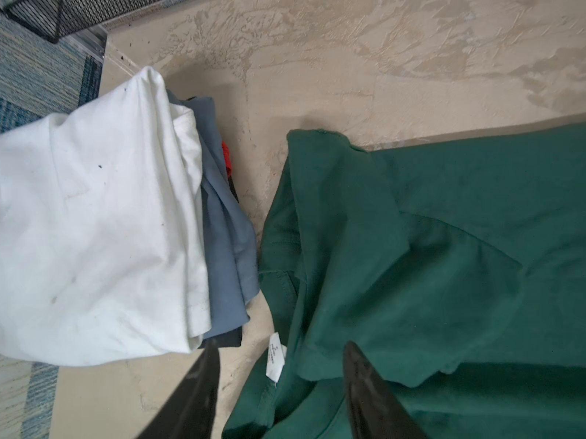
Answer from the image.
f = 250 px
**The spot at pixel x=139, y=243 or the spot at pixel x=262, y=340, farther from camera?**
the spot at pixel x=262, y=340

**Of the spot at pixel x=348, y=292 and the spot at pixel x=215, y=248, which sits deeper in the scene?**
the spot at pixel x=215, y=248

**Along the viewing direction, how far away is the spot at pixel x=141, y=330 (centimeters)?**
18.3 cm

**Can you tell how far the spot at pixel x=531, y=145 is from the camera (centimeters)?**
19.5 cm

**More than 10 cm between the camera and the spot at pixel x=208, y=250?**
yes

